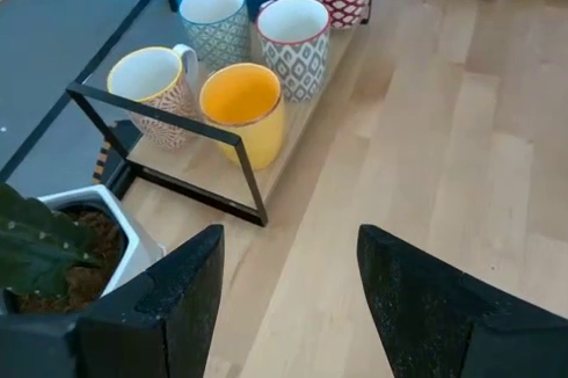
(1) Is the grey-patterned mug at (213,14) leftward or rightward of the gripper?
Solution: left
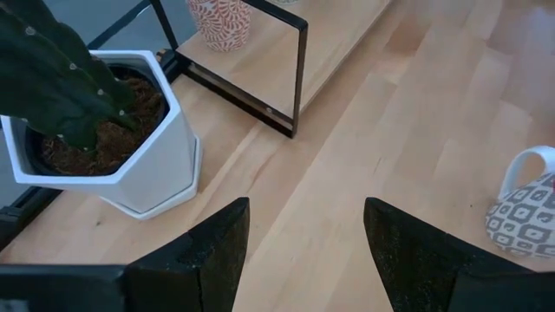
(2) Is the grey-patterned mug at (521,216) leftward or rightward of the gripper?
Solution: right
